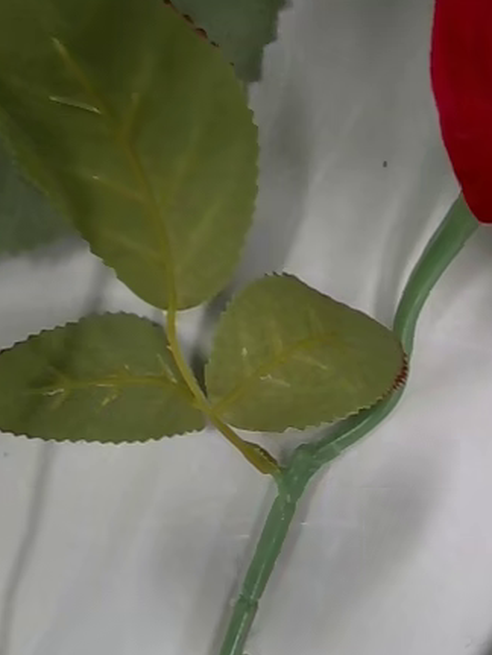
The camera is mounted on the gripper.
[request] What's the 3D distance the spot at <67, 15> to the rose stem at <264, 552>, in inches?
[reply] I'd say 4.9 inches.
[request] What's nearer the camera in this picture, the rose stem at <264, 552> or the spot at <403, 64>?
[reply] Should be the spot at <403, 64>.
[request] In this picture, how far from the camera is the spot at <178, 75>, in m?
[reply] It's about 0.097 meters away.
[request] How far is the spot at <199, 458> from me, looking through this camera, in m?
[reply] Roughly 0.144 meters.
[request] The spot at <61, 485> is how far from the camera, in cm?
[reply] Approximately 15.1 centimeters.
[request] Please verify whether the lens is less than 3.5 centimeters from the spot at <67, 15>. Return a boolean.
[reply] False
